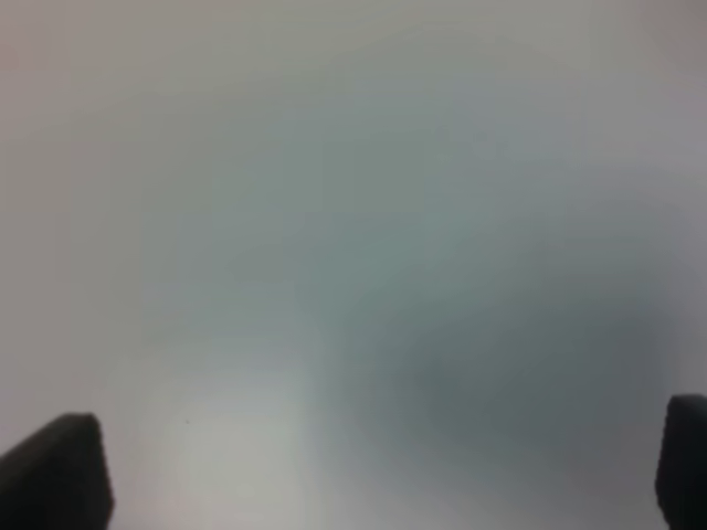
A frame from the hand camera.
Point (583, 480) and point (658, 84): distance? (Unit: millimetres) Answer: 200
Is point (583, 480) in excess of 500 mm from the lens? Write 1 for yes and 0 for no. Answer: 0
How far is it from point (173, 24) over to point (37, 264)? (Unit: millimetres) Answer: 144
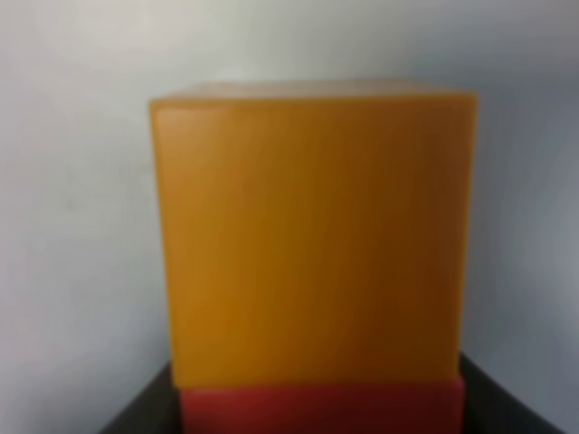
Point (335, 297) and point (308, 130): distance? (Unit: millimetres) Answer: 24
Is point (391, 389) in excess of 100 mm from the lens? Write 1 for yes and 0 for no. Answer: 0
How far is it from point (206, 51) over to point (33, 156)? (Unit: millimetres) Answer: 37
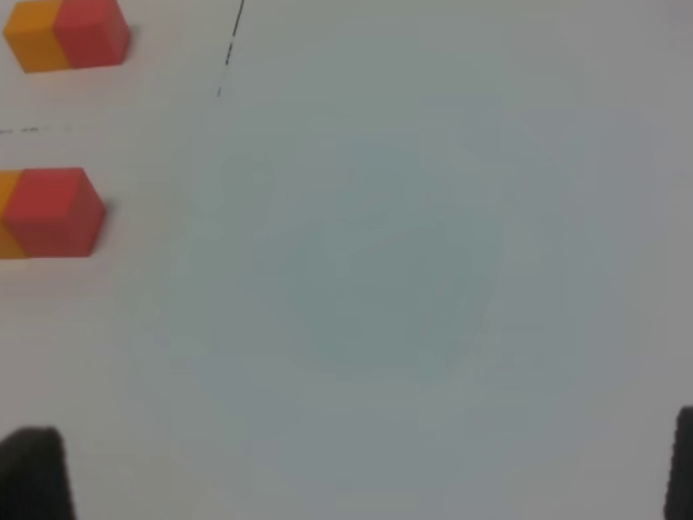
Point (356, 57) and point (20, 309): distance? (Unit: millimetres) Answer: 281
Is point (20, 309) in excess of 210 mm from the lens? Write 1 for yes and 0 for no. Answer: 1
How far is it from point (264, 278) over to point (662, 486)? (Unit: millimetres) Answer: 227
